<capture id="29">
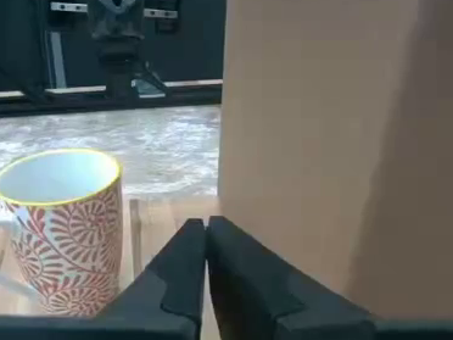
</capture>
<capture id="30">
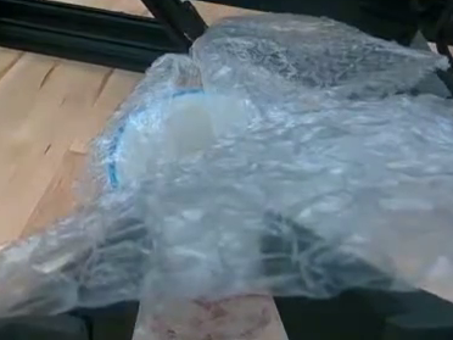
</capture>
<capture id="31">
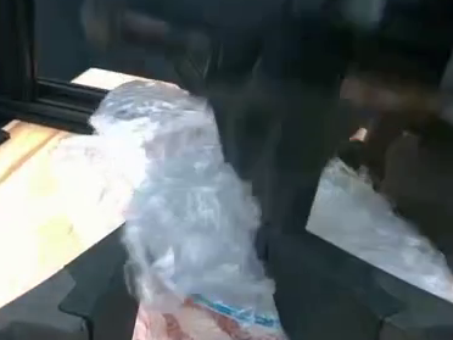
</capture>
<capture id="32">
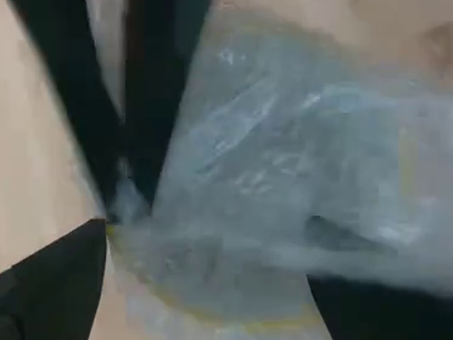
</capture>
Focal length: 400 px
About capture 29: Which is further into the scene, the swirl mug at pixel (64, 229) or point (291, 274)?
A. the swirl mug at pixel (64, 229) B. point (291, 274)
A
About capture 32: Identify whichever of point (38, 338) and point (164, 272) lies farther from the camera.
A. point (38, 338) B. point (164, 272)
B
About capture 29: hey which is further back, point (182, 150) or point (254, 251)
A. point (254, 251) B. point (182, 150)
B
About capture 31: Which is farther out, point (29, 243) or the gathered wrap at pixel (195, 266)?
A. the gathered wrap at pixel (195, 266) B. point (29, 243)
B
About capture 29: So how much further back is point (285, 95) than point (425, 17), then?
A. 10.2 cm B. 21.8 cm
A
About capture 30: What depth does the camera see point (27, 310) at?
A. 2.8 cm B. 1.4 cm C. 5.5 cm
C
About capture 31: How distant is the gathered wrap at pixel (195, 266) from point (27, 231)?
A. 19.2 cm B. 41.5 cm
A
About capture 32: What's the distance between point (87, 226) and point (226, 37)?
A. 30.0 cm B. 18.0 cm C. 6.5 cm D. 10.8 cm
B
